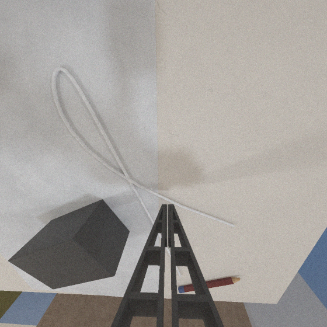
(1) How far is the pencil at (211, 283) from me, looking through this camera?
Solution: approximately 25.0 cm
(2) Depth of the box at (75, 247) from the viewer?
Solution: approximately 13.3 cm
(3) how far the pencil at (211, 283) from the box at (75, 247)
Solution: approximately 27.4 cm
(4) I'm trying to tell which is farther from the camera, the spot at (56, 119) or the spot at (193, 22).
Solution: the spot at (56, 119)
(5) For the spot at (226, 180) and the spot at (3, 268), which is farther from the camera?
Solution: the spot at (3, 268)
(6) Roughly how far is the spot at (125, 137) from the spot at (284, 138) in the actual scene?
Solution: approximately 17.7 cm
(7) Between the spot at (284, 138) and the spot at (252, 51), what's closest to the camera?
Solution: the spot at (252, 51)
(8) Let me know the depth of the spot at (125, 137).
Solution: approximately 14.3 cm
